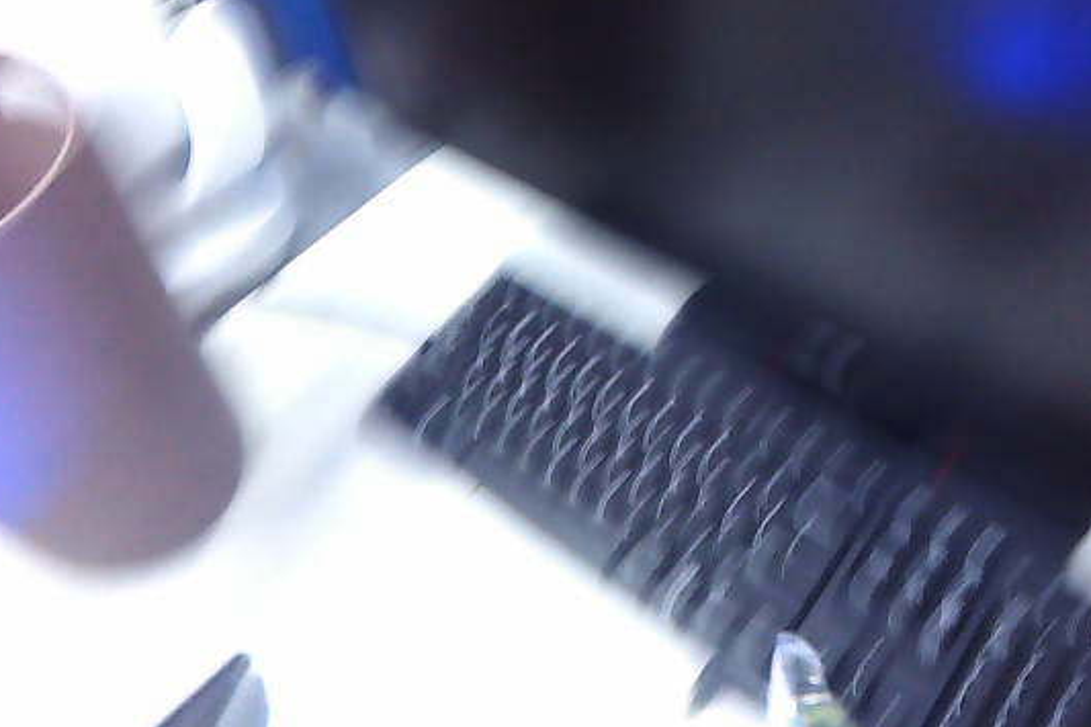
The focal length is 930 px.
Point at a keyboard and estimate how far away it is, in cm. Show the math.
Location: (721, 490)
Edges: (696, 699), (855, 415)
Size in pixels = sqrt((855 - 696)^2 + (699 - 415)^2) = 325 px
True size: about 17.9 cm
Distance from the camera = focal length * true size / size in pixels = 930 * 17.9 / 325 = 51.2 cm
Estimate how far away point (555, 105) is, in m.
0.46
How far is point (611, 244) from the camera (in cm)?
51.3
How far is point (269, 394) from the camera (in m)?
0.63
